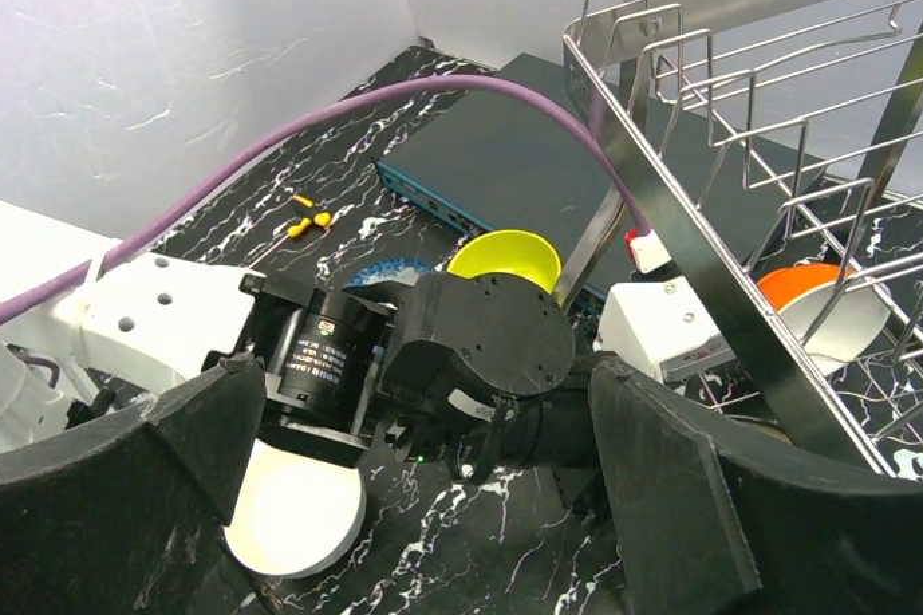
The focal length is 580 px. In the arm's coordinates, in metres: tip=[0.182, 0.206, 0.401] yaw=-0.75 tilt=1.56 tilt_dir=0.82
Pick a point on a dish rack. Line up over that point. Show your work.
Dish rack: at (663, 28)
Spot straight below the gripper: below the image
Gap right in the image: about 0.108 m
Gap up in the image: about 0.195 m
Image right, in the arm's axes = (cos(yaw), sin(yaw)) = (cos(-0.75), sin(-0.75)) = (0.732, -0.682)
Image up, in the arm's axes = (-sin(yaw), cos(yaw)) = (0.682, 0.732)
Move = gap right * image right + gap up * image up = 0.108 * (0.732, -0.682) + 0.195 * (0.682, 0.732) = (0.212, 0.069) m
New position = tip + move = (0.182, 0.206) + (0.212, 0.069) = (0.394, 0.275) m
Distance to move = sqrt(0.212^2 + 0.069^2) = 0.223 m
Already lined up (within 0.02 m)? 0.223 >= 0.02, so no
